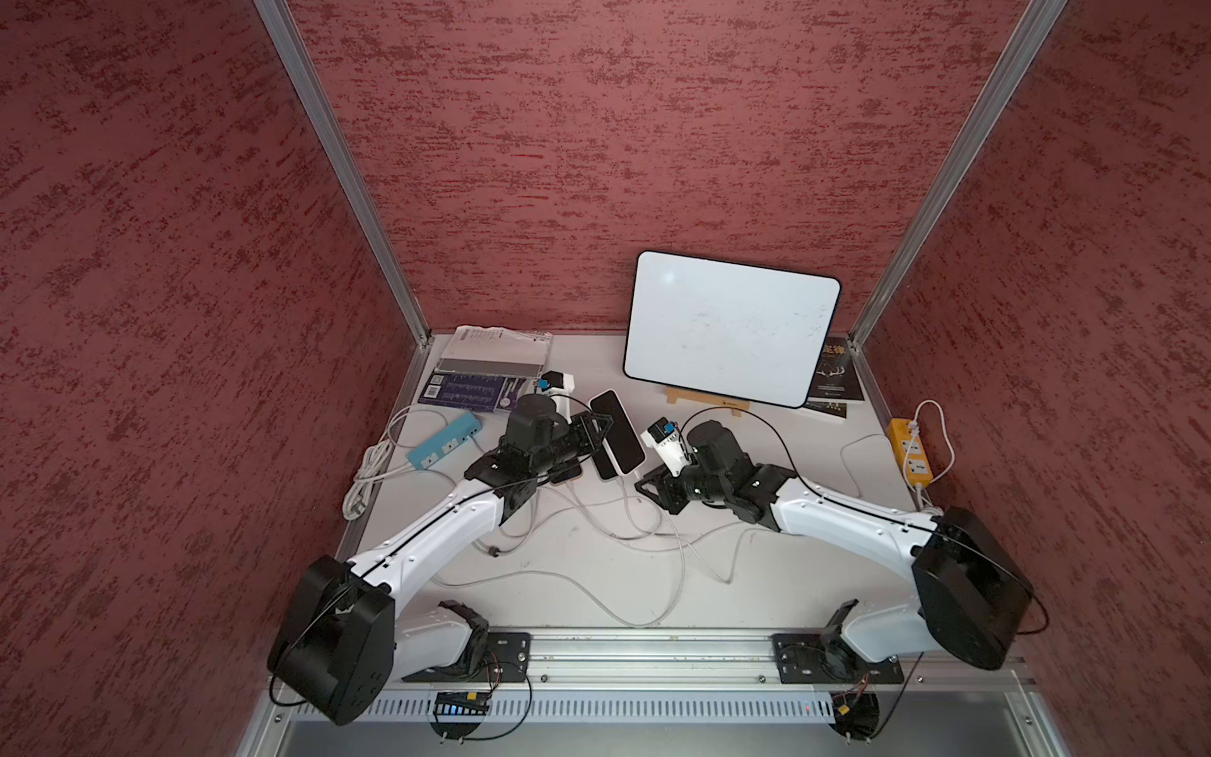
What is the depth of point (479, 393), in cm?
107.0
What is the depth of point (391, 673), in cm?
45.3
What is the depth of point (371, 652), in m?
0.41
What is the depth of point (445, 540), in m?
0.50
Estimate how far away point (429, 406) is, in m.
1.06
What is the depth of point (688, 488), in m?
0.73
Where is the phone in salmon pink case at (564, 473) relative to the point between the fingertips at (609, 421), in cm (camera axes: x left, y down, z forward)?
9.7, 12.2, 13.8
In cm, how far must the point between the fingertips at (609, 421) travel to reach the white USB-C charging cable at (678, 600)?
33.3
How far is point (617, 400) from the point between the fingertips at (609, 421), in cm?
4.6
